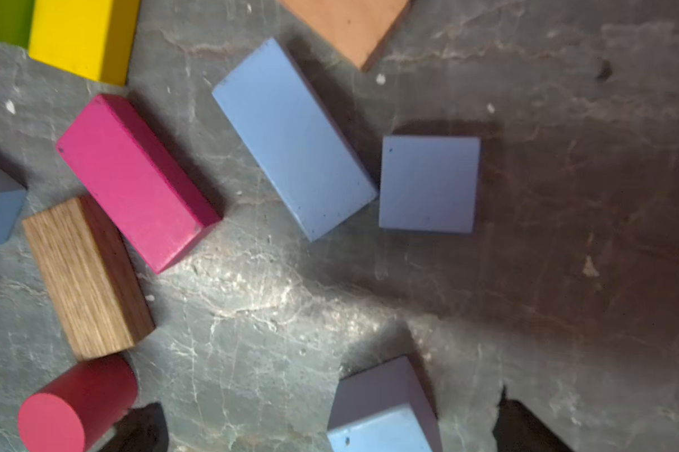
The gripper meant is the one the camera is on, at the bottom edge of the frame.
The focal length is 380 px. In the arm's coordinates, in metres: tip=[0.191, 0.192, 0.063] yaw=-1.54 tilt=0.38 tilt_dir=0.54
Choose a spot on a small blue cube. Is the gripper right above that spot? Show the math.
Small blue cube: pixel (388, 443)
Where the gripper would land: (355, 333)
Offset right in the image ≈ 0.014 m
Offset up in the image ≈ -0.020 m
Image right, in the arm's axes = (cos(yaw), sin(yaw)) = (cos(-1.54), sin(-1.54)) = (0.031, -1.000)
Image up, in the arm's axes = (-sin(yaw), cos(yaw)) = (1.000, 0.031)
Move = offset right × image right + offset up × image up = 0.014 × (0.031, -1.000) + (-0.020) × (1.000, 0.031) = (-0.020, -0.015) m
Target = tip + move = (0.191, 0.192) + (-0.020, -0.015) = (0.171, 0.177) m
Length of the move = √((-0.020)² + (-0.015)²) = 0.025 m
Lined up (within 0.02 m)? 0.025 ≥ 0.02, so no
